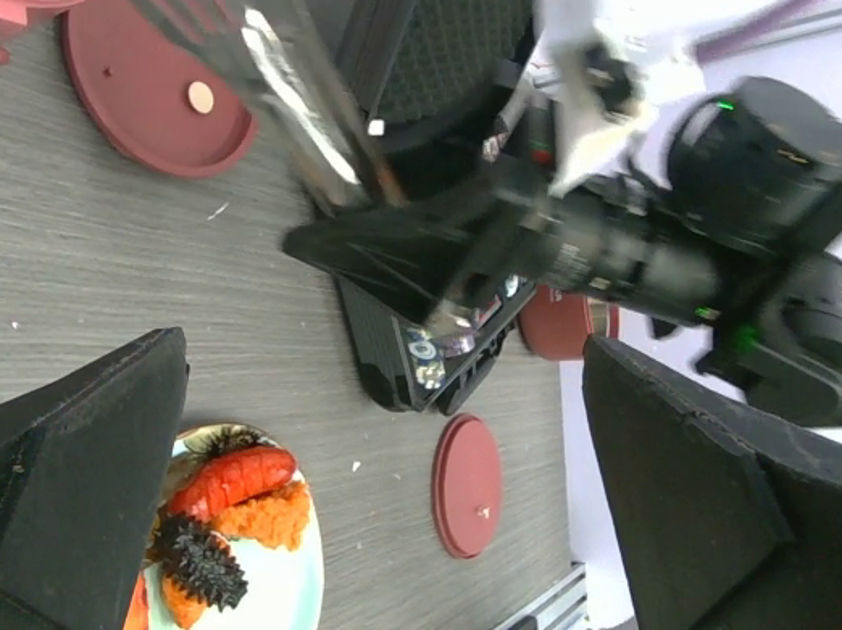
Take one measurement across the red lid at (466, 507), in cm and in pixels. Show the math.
Physical size ≈ 14.1 cm
Edges: (466, 414), (466, 558)
Size in pixels = 558 - 414 = 144 px
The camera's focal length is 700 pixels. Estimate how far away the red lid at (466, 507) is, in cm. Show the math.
Distance from the camera = focal length × physical size / size in pixels = 700 × 14.1 / 144 = 68.5 cm
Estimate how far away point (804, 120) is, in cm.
27.4
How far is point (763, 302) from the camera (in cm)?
31.0
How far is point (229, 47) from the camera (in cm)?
26.4
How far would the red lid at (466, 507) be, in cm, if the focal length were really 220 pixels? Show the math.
Distance from the camera = focal length × physical size / size in pixels = 220 × 14.1 / 144 = 21.5 cm
